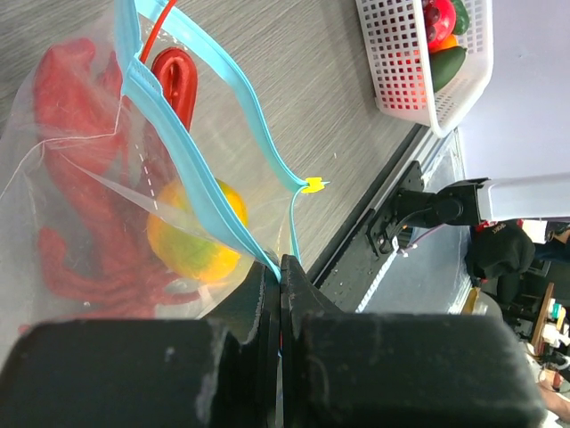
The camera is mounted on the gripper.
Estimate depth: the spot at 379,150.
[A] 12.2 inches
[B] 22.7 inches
[B] 22.7 inches
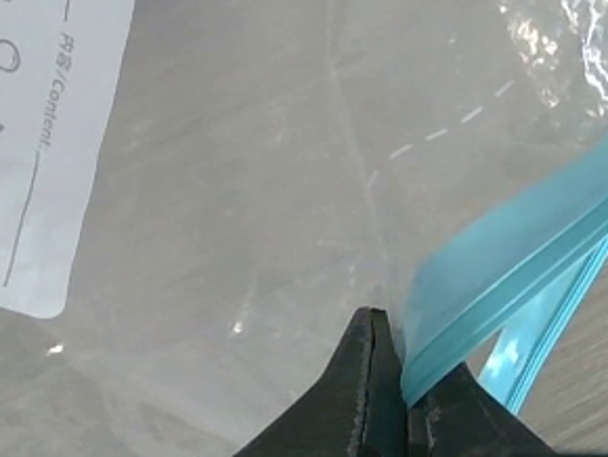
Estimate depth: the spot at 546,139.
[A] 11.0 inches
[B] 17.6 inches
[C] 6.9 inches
[A] 11.0 inches
